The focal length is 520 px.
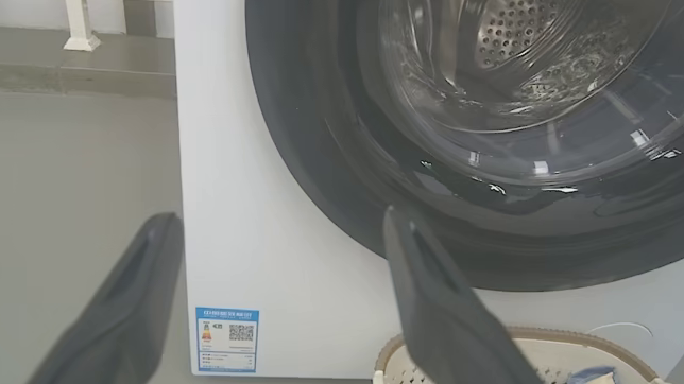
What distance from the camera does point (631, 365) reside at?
0.56 m

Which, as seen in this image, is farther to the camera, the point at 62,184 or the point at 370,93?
the point at 62,184

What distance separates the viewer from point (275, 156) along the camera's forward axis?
43.7 centimetres

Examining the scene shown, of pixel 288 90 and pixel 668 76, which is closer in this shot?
pixel 288 90

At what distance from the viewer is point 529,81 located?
1.564ft

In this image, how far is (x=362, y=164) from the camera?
42.6 centimetres

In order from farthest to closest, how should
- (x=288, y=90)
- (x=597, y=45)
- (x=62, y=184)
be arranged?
(x=62, y=184)
(x=597, y=45)
(x=288, y=90)

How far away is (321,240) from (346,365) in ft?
0.62

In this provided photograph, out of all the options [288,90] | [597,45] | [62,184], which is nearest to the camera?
[288,90]

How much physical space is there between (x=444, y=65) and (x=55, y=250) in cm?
63.0

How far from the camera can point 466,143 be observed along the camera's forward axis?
48.5cm

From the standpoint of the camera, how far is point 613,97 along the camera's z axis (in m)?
0.48

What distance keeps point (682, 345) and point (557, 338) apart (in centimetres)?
19.2

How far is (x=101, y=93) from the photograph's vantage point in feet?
3.83

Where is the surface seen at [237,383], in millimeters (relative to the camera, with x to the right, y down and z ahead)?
(-123, 227, 620)

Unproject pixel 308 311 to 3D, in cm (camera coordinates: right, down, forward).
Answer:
(-3.5, 12.5, 54.9)

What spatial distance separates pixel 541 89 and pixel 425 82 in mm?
113

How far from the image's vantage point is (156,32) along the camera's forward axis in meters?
1.23

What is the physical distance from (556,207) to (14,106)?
3.685 ft

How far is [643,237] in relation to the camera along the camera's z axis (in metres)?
0.47

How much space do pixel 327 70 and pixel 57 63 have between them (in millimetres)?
984

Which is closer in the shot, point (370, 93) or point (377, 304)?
point (370, 93)

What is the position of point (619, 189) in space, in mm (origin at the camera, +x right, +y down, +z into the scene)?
(240, -2, 471)
